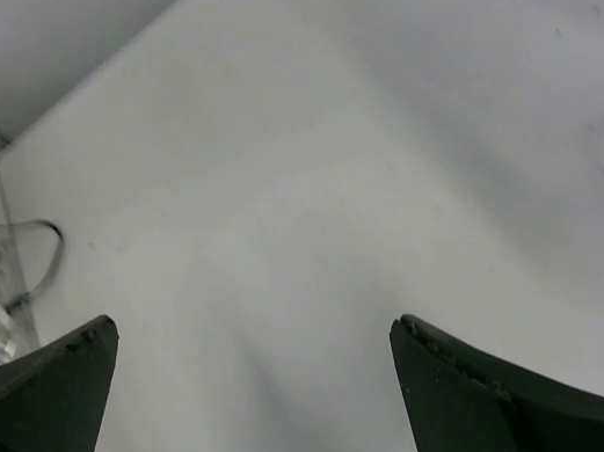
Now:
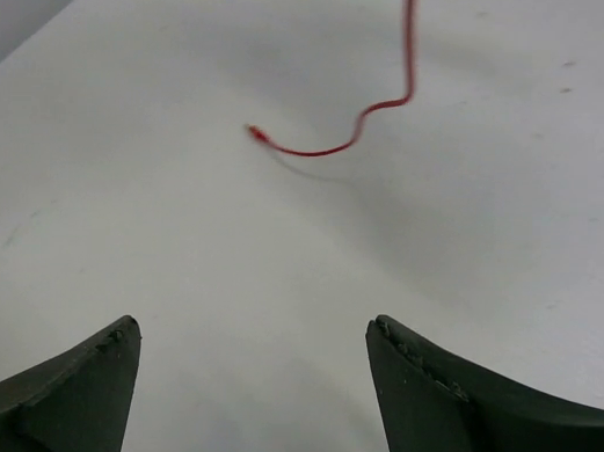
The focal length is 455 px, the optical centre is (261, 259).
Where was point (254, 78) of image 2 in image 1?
[399, 110]
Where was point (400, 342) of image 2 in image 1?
on the gripper
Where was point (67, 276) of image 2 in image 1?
[168, 306]
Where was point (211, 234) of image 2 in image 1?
[316, 304]
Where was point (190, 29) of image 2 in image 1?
[335, 27]
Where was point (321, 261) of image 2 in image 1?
hidden
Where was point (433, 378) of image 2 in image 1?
on the gripper
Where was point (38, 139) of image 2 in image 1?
[160, 138]
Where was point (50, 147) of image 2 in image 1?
[170, 151]
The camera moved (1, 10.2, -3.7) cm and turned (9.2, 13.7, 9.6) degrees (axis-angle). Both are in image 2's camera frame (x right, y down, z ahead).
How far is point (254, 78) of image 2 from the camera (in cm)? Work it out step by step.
In image 1: (399, 110)
Lens distortion: small
Without the rotation = (399, 110) rotated by (-9.2, -13.7, -9.6) degrees = (265, 181)
Parallax in y = 181 − 78 = 103 px
Pixels from centre = 181 − 259 = -78 px
Depth = (focal length × move down − pixels from centre × move ahead) / parallax = (455 × 10.2 − (-78) × (-3.7)) / 103 = (4641 − 288.6) / 103 = 4352.4 / 103 = 42.3 cm
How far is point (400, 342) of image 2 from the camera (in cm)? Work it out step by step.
In image 1: it moves with the camera, so can't triangulate
Depth by eye ≈ 11.8 cm
